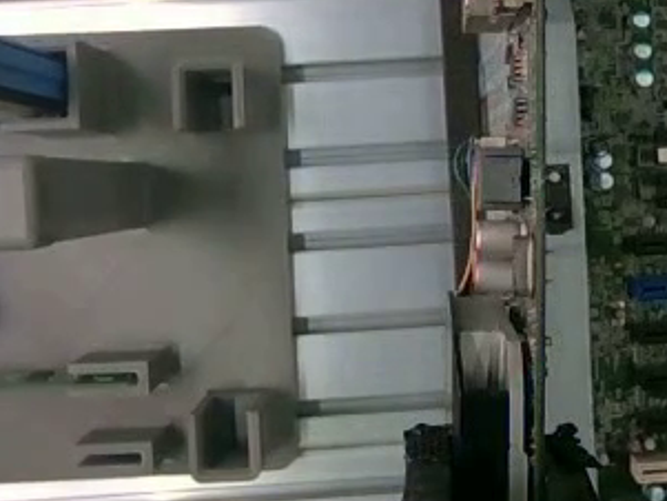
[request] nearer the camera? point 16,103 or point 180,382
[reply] point 16,103
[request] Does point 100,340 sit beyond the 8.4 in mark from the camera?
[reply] Yes.
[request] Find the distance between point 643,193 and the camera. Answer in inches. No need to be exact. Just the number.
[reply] 15
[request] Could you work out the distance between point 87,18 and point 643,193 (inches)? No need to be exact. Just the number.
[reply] 11
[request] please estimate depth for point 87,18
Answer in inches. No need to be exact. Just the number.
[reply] 17
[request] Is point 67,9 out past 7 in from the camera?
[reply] Yes.
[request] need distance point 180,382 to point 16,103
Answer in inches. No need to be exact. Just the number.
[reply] 6
